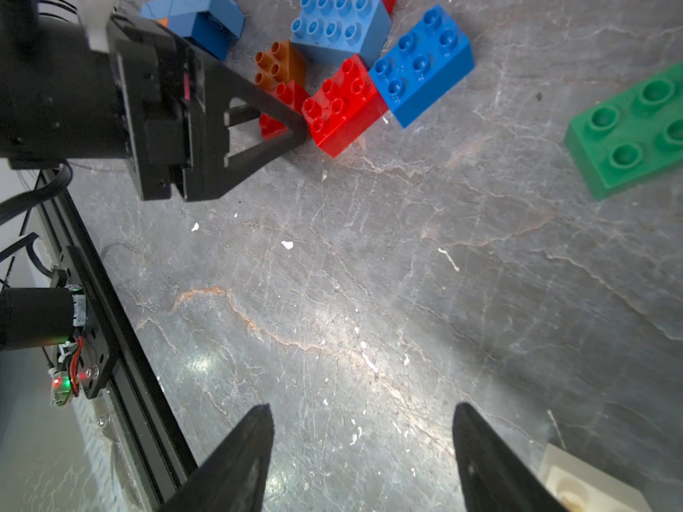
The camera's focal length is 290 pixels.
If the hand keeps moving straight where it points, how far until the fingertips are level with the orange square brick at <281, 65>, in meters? 0.174 meters
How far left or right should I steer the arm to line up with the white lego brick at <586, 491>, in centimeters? 8.3 centimeters right
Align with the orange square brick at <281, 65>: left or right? left
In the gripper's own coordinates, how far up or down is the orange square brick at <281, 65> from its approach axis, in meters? 0.110 meters up
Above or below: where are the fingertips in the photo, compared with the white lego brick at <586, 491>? above
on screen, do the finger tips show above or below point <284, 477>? above
